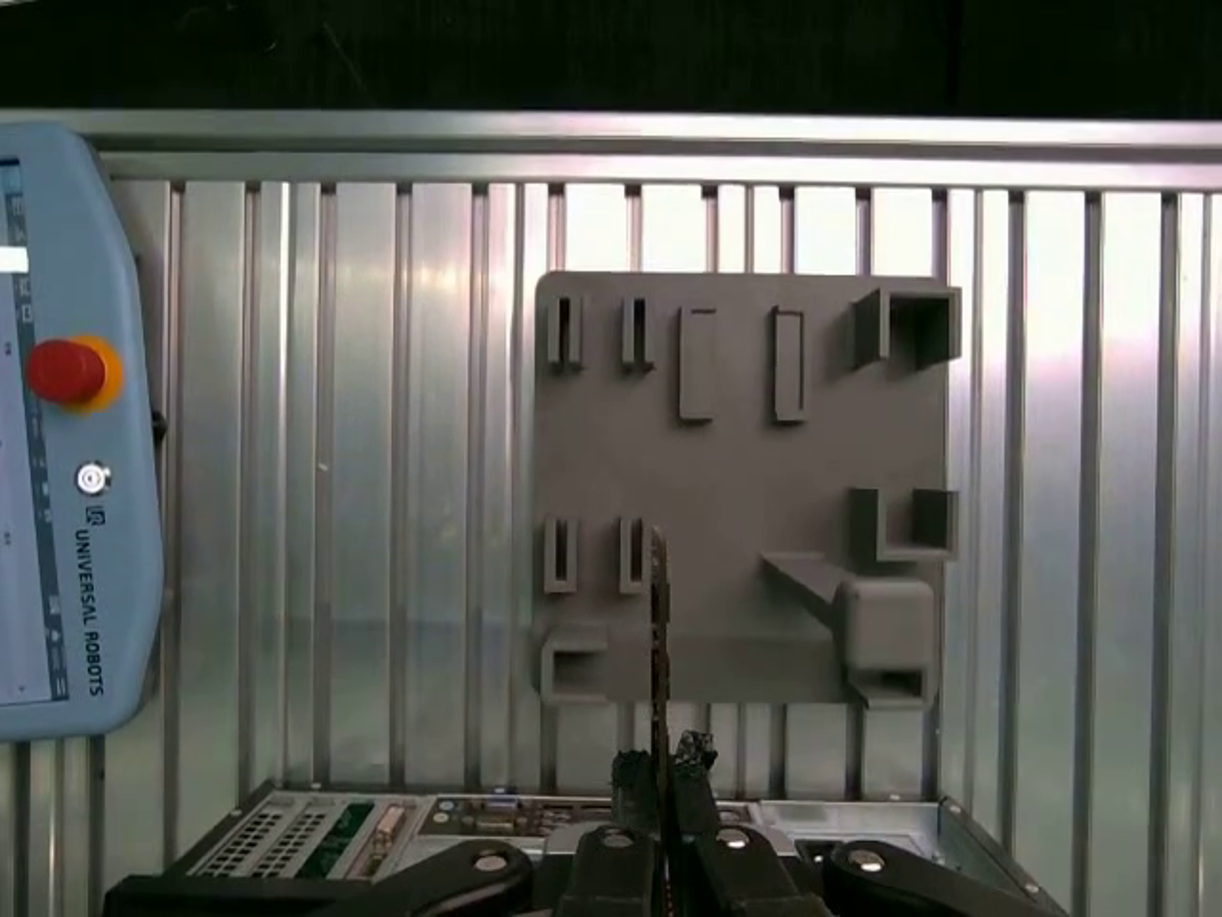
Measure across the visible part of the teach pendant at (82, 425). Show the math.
True span ≈ 28.6 cm
Endpoints: (82, 138), (82, 734)
Span in the image = 734 - 138 = 596 px
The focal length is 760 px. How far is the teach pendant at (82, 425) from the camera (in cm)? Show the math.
Distance from the camera = focal length · true span / span in the image = 760 · 28.6 / 596 = 36.5 cm
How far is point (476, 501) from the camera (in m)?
0.390
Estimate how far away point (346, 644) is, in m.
0.392
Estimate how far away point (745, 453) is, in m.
0.382
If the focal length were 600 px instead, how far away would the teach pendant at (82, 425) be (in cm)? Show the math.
Distance from the camera = focal length · true span / span in the image = 600 · 28.6 / 596 = 28.8 cm
